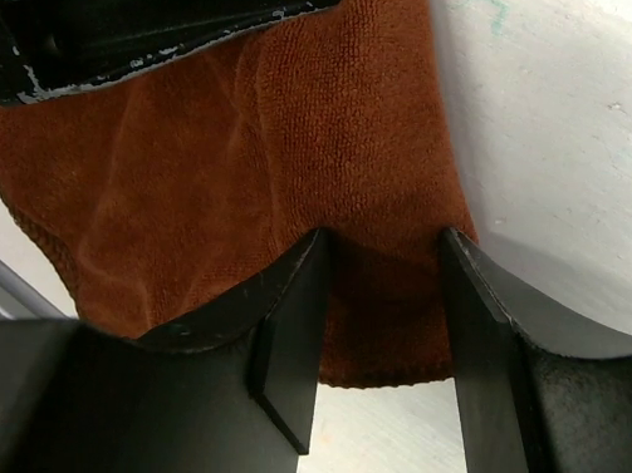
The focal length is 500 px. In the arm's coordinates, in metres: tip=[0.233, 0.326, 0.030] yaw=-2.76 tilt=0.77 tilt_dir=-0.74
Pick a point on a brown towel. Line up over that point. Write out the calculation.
Brown towel: pixel (162, 185)
Spot straight below the gripper: (384, 239)
Error right in the image ≈ -0.093 m
Error up in the image ≈ 0.008 m
Image right, in the arm's axes = (cos(yaw), sin(yaw)) = (cos(-2.76), sin(-2.76)) = (-0.928, -0.372)
Image up, in the arm's axes = (-sin(yaw), cos(yaw)) = (0.372, -0.928)
Move = error right × image right + error up × image up = -0.093 × (-0.928, -0.372) + 0.008 × (0.372, -0.928) = (0.089, 0.027) m
New position = tip + move = (0.233, 0.326) + (0.089, 0.027) = (0.322, 0.353) m
Distance to move = √(0.089² + 0.027²) = 0.093 m
Lined up before moving (within 0.02 m)? 0.093 ≥ 0.02, so no
